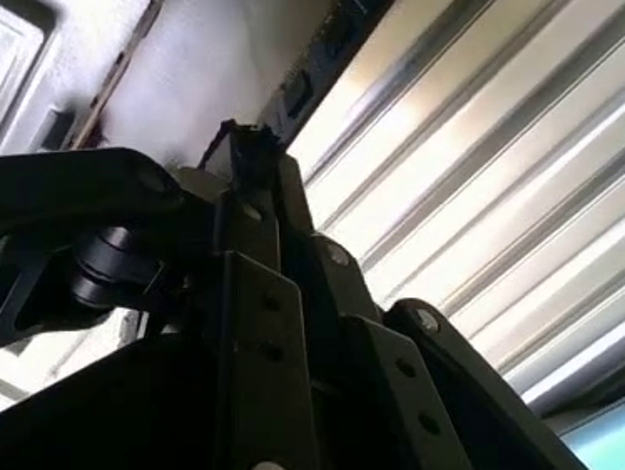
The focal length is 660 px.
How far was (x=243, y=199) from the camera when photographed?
4.78 inches

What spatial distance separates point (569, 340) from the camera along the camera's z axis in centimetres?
27.2

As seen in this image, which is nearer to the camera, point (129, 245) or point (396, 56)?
point (129, 245)

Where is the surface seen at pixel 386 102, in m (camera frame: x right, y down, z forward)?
(0.023, -0.042, 0.211)

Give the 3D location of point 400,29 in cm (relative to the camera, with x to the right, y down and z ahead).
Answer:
(2.6, -6.1, 19.8)

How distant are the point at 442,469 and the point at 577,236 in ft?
0.618

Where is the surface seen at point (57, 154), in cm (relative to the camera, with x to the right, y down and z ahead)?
(-4.0, -1.3, 10.0)

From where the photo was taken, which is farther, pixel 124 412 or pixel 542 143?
pixel 542 143

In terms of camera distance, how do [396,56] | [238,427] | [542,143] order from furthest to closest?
1. [542,143]
2. [396,56]
3. [238,427]

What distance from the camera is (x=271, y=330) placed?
87 mm

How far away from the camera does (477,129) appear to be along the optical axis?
0.719ft

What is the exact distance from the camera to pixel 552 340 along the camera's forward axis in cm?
27.2

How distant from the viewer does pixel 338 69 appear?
5.73 inches

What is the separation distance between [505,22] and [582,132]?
48mm

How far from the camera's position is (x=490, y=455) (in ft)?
0.325

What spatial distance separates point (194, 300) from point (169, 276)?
0.042 feet

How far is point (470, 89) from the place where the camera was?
0.212m

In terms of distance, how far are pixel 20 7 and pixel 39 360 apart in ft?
0.472

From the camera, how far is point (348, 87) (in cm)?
20.6

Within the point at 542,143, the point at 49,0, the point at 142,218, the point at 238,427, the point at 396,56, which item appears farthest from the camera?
the point at 542,143

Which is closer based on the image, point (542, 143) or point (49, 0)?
point (49, 0)

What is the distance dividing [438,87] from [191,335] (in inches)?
5.63
